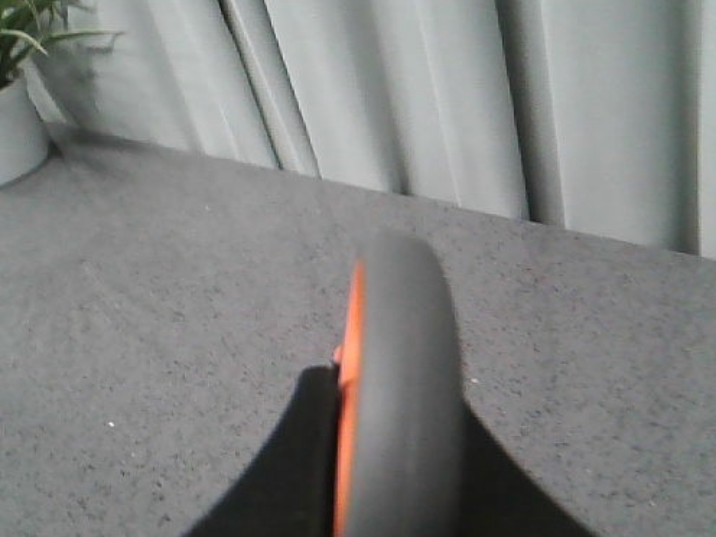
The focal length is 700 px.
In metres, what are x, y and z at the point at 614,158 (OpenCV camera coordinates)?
(0.216, -0.093, 0.588)

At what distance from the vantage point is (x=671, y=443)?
1.499 ft

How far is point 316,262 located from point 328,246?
0.084ft

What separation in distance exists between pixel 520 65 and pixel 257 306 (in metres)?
0.328

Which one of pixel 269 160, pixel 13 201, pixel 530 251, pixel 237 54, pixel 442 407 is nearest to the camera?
pixel 442 407

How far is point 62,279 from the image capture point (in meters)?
0.803

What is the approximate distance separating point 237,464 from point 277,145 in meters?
0.457

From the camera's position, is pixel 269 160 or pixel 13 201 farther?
pixel 13 201

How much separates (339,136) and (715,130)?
38.4 centimetres

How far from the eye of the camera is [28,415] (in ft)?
2.071

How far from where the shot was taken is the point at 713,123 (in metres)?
0.523

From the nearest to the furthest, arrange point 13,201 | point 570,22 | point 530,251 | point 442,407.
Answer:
point 442,407 → point 570,22 → point 530,251 → point 13,201

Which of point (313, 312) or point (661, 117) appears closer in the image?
point (661, 117)

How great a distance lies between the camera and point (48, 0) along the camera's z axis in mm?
920

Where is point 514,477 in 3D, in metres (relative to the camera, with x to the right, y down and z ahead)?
(0.017, 0.023, 0.080)

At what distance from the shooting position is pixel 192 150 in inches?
39.14

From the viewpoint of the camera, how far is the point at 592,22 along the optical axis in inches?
20.68

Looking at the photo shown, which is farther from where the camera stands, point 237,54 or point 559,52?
point 237,54

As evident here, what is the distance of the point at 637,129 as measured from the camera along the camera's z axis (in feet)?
1.861

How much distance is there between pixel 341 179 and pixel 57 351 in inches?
13.74

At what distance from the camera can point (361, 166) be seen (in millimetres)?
786

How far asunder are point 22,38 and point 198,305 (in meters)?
0.519

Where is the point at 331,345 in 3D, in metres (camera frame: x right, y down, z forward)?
(-0.023, 0.066, 0.608)
